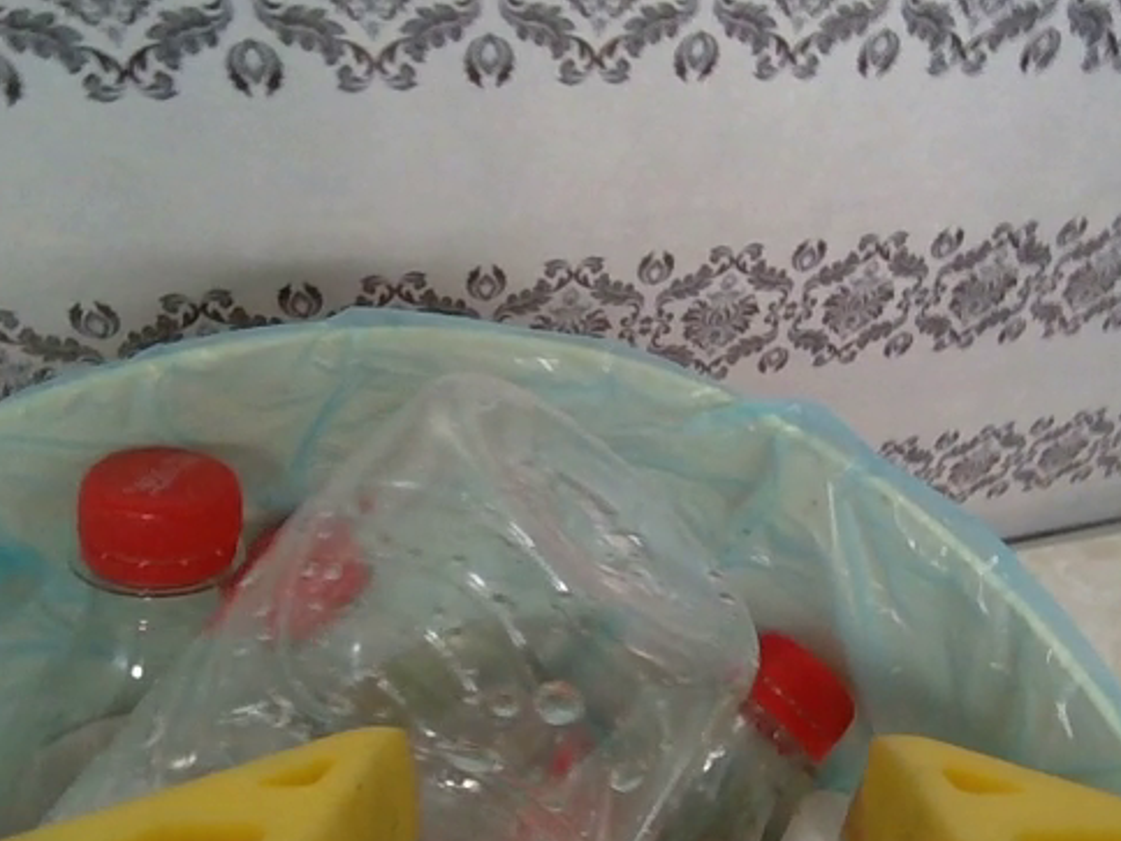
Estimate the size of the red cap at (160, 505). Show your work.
Actual size ≈ 2.8 cm
Opposite edges: (160, 448), (160, 589)
Apparent size = 589 - 448 = 141 px
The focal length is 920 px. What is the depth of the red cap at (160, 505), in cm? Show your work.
Depth = focal length × actual size / apparent size = 920 × 2.8 / 141 = 18.3 cm
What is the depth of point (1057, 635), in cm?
16.3
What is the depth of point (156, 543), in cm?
17.6
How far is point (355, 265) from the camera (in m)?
0.28
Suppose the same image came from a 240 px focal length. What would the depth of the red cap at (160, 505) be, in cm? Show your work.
Depth = focal length × actual size / apparent size = 240 × 2.8 / 141 = 4.8 cm
